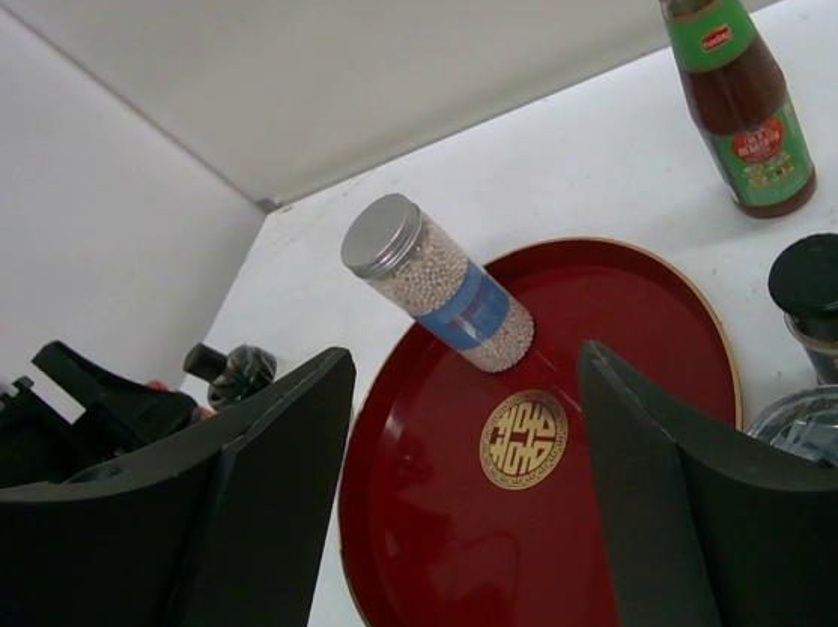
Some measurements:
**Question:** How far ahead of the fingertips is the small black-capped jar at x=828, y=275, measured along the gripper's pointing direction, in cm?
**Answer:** 6.9 cm

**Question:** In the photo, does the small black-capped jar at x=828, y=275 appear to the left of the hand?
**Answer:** no

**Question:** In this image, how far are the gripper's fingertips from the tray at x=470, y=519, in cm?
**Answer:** 27.9 cm

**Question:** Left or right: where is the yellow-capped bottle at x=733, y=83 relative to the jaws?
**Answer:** right

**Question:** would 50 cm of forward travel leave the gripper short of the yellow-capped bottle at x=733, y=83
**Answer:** no

